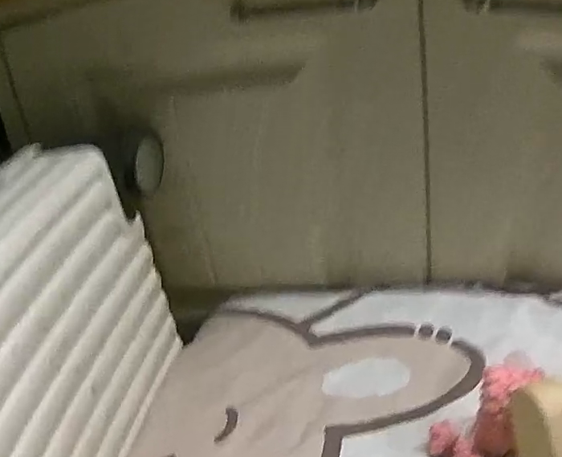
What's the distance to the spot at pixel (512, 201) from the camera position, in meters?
It's about 0.469 meters away.

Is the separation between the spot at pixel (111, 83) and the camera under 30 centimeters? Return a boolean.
false

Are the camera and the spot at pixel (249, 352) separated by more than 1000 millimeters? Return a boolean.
false

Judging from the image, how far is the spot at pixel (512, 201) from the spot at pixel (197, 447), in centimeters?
The distance is about 31.8 centimeters.

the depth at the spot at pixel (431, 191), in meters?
Maybe 0.479 meters.

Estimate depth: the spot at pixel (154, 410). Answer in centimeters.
Approximately 44.4 centimeters.

